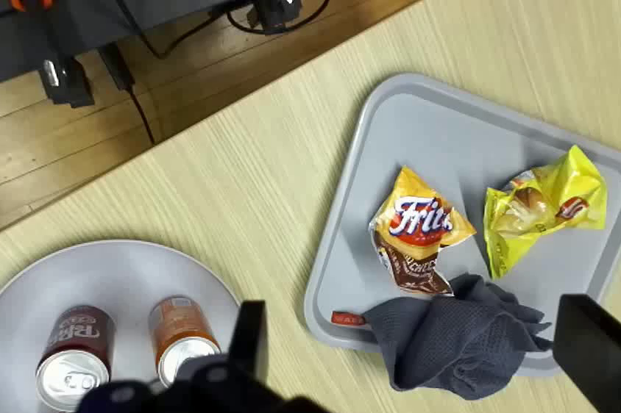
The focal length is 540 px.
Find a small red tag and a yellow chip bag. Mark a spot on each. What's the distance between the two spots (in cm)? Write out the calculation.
Small red tag: pixel (343, 318), depth ≈ 62.1 cm
Yellow chip bag: pixel (552, 199), depth ≈ 60.7 cm
Gap across the image ≈ 27.0 cm
Depth gap = 62.1 - 60.7 = 1.4 cm
Straight-line distance = sqrt(gap across the image^2 + depth gap^2) = sqrt(27.0^2 + 1.4^2) = 27.0 cm
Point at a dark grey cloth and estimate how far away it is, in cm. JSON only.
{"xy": [458, 340], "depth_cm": 59.9}
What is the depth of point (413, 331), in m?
0.630
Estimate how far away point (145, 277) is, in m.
0.535
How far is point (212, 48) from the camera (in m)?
1.273
